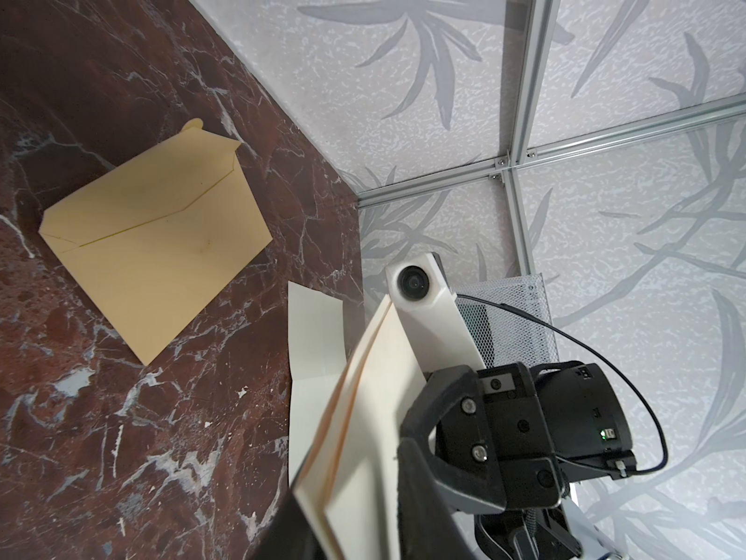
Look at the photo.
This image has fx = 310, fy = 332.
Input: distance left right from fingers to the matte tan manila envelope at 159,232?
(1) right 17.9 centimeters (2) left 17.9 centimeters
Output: (2)
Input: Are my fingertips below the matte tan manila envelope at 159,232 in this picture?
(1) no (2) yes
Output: (2)
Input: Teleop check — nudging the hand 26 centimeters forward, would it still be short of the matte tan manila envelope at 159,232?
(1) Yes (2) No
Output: (2)
